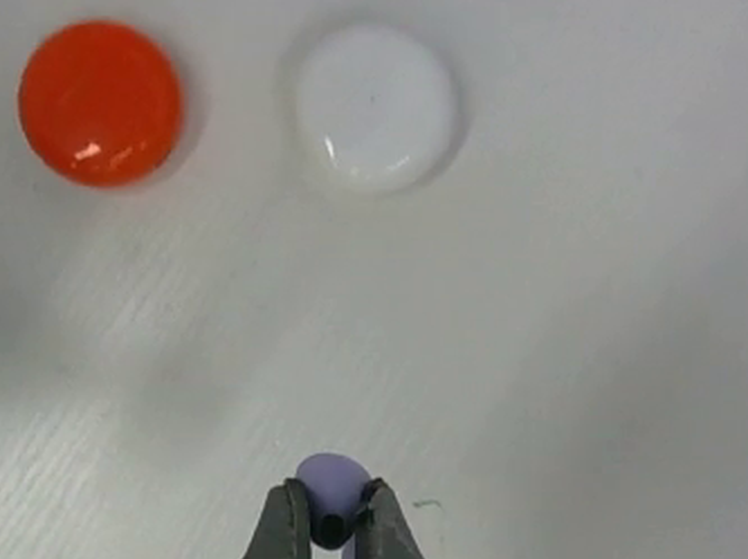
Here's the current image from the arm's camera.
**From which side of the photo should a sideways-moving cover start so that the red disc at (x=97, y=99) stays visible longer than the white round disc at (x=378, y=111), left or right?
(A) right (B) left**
(A)

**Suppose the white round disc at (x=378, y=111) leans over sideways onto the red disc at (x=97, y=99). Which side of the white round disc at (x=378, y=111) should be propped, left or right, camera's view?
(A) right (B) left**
(B)

